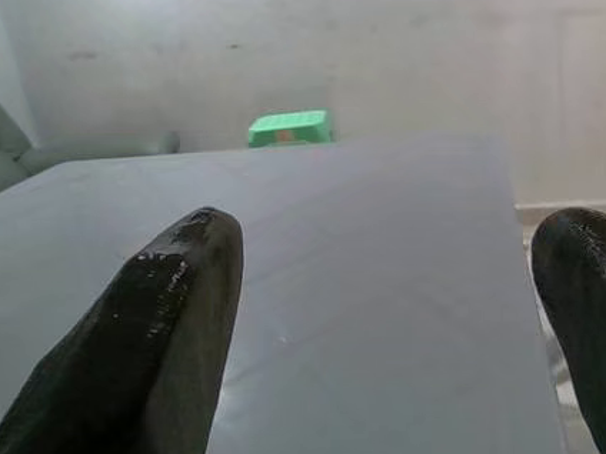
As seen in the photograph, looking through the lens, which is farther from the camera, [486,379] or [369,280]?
[369,280]

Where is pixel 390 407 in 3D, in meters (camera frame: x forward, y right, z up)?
(0.310, 0.047, -0.095)

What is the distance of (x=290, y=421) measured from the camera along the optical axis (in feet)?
1.031

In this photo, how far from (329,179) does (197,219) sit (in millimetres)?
701

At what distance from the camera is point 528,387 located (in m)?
0.306

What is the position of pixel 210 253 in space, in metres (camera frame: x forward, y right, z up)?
(0.082, -0.013, -0.004)

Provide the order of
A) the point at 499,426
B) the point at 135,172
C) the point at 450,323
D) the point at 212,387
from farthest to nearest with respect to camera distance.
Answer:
the point at 135,172 > the point at 450,323 > the point at 499,426 > the point at 212,387

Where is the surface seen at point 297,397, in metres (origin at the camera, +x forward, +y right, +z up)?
(0.332, -0.003, -0.095)

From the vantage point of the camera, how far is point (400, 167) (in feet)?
2.594

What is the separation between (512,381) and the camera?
1.027 feet

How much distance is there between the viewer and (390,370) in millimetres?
340

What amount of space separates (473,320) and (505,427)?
9.9cm

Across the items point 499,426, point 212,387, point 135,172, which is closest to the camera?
point 212,387

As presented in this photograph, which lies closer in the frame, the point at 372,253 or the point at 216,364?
the point at 216,364

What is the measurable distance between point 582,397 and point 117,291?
0.218 feet

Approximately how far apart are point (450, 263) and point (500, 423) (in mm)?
183

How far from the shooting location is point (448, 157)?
79.6 centimetres

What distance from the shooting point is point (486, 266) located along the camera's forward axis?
0.440 m

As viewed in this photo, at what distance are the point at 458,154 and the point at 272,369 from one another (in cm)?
53.2

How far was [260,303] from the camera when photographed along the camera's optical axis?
44.1 centimetres

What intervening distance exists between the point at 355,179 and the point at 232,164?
0.214 meters

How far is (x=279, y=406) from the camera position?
1.072 feet

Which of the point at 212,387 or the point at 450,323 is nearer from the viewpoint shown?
the point at 212,387
